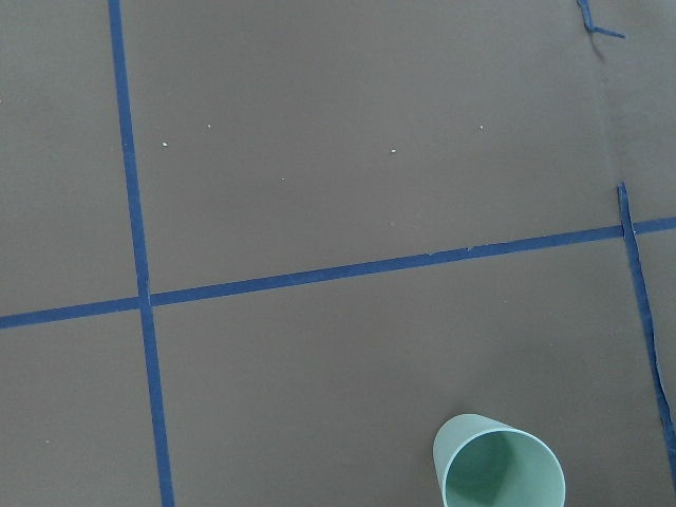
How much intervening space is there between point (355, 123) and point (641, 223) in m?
0.253

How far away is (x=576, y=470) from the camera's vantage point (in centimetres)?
38.9

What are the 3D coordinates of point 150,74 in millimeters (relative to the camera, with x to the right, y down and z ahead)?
(-159, -154, 415)

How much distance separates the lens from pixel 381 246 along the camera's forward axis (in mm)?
404

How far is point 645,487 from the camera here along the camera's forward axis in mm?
387

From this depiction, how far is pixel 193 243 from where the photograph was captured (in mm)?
404

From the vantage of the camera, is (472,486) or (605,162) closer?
(472,486)

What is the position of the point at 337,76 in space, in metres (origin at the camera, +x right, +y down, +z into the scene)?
(0.000, -0.152, 0.416)

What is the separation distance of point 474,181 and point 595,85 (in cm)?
13.4

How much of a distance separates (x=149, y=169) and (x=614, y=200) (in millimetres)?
388

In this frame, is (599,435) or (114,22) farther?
(114,22)

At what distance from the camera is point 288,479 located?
388mm

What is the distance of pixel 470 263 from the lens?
40.3 cm

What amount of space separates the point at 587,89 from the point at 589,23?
59mm

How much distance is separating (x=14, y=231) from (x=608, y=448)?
0.514 m

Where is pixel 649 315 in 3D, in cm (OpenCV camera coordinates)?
(25.4, 4.9, 40.0)

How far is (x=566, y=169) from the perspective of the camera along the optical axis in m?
0.410

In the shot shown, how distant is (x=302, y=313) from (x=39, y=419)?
0.227m

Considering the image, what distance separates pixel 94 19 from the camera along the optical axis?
41.8cm

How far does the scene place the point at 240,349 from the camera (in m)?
0.397
